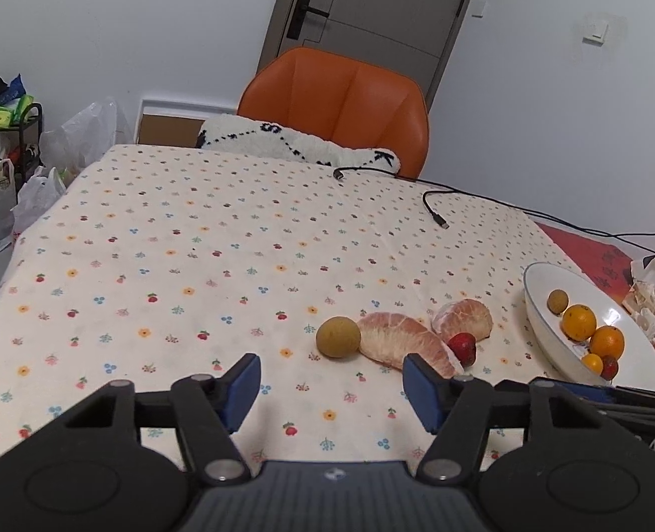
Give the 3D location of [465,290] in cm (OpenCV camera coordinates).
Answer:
(13.7, 2.4, 35.2)

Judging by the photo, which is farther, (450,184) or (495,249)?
(450,184)

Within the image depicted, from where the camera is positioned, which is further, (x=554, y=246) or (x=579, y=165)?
(x=579, y=165)

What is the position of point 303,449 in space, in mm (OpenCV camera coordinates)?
(-13, 95, 175)

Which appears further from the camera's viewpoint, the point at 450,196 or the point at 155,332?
the point at 450,196

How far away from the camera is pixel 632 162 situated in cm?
77.7

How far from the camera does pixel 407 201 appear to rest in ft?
1.68

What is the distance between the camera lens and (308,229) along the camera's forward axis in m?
0.36

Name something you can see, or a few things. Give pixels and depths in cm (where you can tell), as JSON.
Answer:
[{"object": "small tan fruit", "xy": [558, 300], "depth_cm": 34.8}, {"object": "long peeled pomelo segment", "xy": [405, 342], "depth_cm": 24.3}, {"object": "smaller orange fruit", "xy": [592, 363]}, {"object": "round brownish-yellow fruit", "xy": [337, 335], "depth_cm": 22.7}, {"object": "white bowl", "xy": [637, 339], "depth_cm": 31.9}, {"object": "orange chair", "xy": [337, 95], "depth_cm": 89.9}]

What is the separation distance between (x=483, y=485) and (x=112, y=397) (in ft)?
0.29

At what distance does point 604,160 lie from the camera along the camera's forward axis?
87.6 cm

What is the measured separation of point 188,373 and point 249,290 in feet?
0.28

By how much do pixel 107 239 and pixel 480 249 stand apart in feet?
1.36

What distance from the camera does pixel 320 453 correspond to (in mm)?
175

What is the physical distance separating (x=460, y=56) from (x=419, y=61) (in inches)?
8.35

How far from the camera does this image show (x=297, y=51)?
0.86 metres

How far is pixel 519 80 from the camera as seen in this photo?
3.919ft

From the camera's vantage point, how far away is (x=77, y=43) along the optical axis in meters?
1.13
